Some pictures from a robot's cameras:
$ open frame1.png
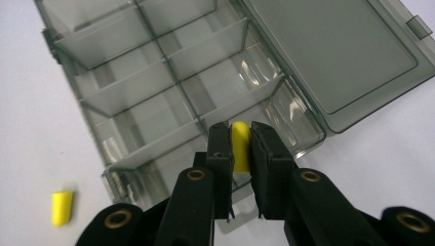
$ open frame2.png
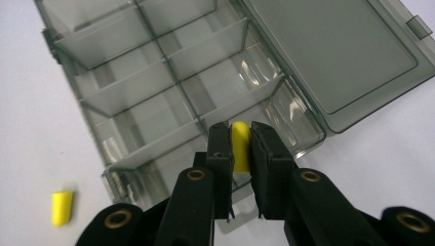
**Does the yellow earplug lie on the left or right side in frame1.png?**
Left

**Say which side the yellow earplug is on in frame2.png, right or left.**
Left

